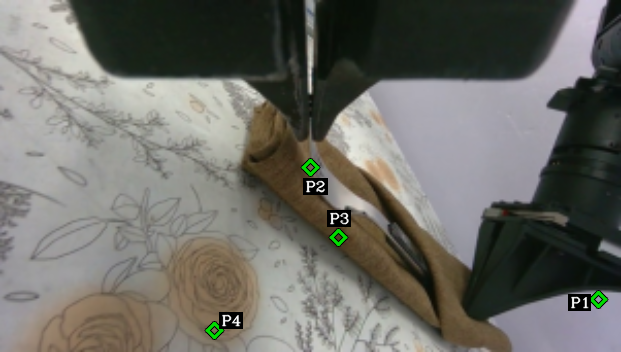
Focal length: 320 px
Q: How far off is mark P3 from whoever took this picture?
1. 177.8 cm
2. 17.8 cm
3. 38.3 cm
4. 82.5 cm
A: 2
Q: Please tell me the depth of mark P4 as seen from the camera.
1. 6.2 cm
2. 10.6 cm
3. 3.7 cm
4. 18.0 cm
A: 2
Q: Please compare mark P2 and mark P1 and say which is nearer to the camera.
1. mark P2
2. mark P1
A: 1
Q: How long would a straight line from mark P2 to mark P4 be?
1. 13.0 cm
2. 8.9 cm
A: 2
